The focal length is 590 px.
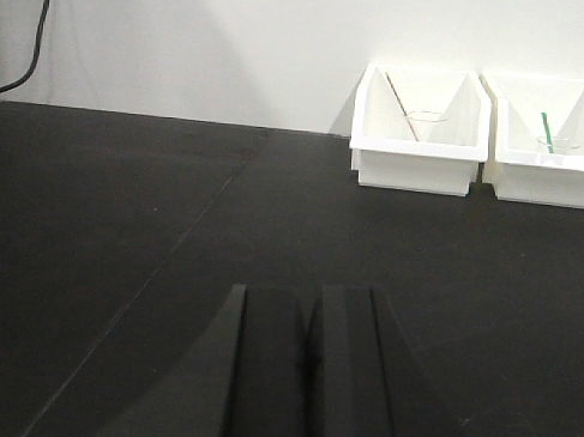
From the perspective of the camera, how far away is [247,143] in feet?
2.754

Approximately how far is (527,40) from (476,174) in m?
0.260

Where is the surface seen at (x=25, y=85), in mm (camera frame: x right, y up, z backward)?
(-431, 217, -965)

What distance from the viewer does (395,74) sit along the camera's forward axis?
2.756ft

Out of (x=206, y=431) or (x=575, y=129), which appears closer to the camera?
(x=206, y=431)

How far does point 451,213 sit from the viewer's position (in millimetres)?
644

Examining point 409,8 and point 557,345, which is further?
point 409,8

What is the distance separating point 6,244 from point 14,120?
42.0cm

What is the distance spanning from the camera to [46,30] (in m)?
0.924

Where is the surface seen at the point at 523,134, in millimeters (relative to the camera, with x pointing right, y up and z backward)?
(327, 119, -820)

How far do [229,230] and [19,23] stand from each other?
589mm

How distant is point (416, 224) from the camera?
0.614 m

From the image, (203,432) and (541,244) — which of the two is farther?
(541,244)

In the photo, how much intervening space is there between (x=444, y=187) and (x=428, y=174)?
0.083 feet

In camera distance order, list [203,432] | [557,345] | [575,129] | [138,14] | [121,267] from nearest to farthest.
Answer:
1. [203,432]
2. [557,345]
3. [121,267]
4. [575,129]
5. [138,14]

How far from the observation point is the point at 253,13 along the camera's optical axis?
0.855 metres

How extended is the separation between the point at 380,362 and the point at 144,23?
89.3 cm

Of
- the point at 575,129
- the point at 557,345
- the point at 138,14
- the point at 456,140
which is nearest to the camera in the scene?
the point at 557,345

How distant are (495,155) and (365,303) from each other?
0.585 meters

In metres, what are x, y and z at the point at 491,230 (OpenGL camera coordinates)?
(0.206, -0.012, -0.609)

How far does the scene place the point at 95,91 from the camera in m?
0.948

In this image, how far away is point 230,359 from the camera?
0.300 feet

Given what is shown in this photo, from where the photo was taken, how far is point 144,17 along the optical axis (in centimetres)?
88.7
